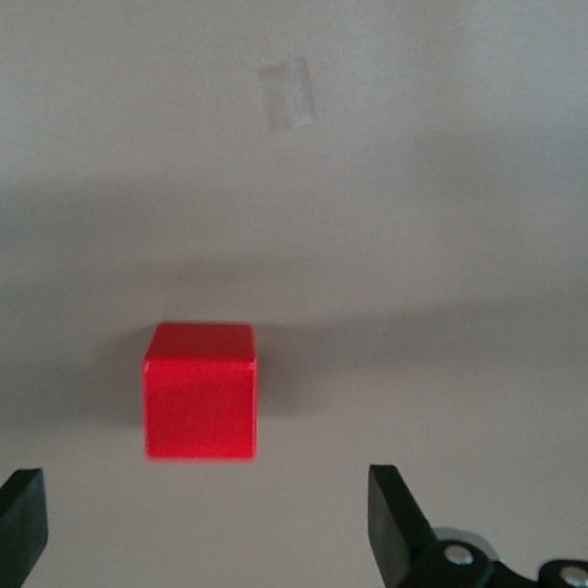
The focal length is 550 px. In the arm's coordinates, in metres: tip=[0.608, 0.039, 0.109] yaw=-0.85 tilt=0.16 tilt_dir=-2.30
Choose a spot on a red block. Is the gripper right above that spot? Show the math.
Red block: pixel (200, 367)
Where the gripper would land: (216, 373)
Offset right in the image ~ -0.007 m
Offset up in the image ~ 0.003 m
Image right, in the arm's axes = (cos(yaw), sin(yaw)) = (cos(-0.85), sin(-0.85)) = (0.660, -0.751)
Image up, in the arm's axes = (-sin(yaw), cos(yaw)) = (0.751, 0.660)
Move = offset right * image right + offset up * image up = -0.007 * (0.660, -0.751) + 0.003 * (0.751, 0.660) = (-0.002, 0.007) m
Target = tip + move = (0.608, 0.039) + (-0.002, 0.007) = (0.606, 0.046) m
Length of the move = sqrt((-0.002)**2 + 0.007**2) = 0.007 m
Lined up (within 0.02 m)? 0.007 < 0.02, so yes
